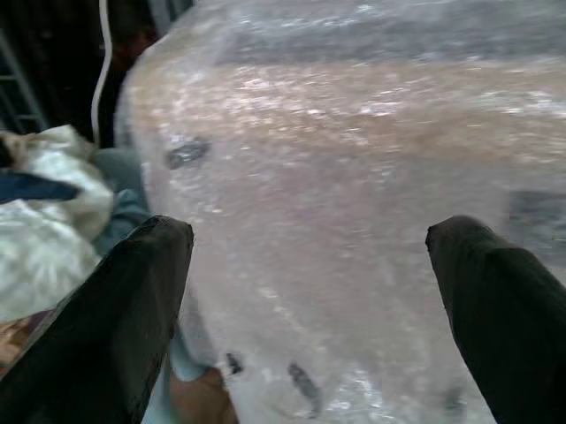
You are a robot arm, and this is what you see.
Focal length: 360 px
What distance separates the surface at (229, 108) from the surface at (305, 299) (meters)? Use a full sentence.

The actual distance between the surface at (229, 108) and the surface at (305, 299) is close to 0.159 m.

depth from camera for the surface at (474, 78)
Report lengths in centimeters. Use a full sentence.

The surface at (474, 78) has a depth from the camera of 17.4 cm.

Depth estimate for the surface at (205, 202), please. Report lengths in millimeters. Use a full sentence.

Relative to the camera, the surface at (205, 202) sits at a depth of 305 mm.

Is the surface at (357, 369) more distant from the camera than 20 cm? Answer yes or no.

Yes

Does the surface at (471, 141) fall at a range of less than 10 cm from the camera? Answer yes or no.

No

